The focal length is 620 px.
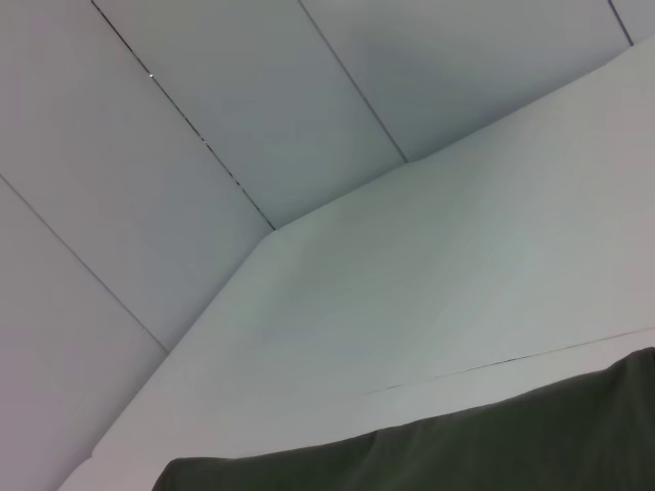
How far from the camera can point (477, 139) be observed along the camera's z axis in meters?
0.973

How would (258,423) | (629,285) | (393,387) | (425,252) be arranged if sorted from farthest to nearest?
(425,252) > (258,423) > (393,387) > (629,285)

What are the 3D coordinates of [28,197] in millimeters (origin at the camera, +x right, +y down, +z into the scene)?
(-486, -81, 998)

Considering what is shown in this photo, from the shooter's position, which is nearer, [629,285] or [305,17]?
[629,285]

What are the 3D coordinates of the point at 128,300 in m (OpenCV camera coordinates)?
(-0.357, 0.090, 1.086)

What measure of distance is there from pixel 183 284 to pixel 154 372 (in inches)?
6.91

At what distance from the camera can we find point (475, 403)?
1.523 ft

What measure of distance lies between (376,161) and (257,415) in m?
0.595

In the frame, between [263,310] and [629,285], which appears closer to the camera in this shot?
[629,285]

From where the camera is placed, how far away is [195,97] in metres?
1.213

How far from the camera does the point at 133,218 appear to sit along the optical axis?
113.1 centimetres

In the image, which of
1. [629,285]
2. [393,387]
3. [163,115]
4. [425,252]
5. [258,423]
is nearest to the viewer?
[629,285]

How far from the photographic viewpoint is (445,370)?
52.2 centimetres

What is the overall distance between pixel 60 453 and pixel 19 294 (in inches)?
9.78

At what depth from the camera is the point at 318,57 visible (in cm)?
105.6

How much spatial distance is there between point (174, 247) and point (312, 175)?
299 millimetres

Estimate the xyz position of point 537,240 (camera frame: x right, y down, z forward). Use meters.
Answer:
(0.198, -0.007, 0.603)

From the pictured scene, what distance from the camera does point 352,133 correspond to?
1.119 meters

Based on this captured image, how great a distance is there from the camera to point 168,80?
1212 mm

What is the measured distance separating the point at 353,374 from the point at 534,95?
56.4 centimetres

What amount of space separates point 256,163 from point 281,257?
235 millimetres

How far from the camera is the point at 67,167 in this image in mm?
1058

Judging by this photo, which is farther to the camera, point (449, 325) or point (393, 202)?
point (393, 202)
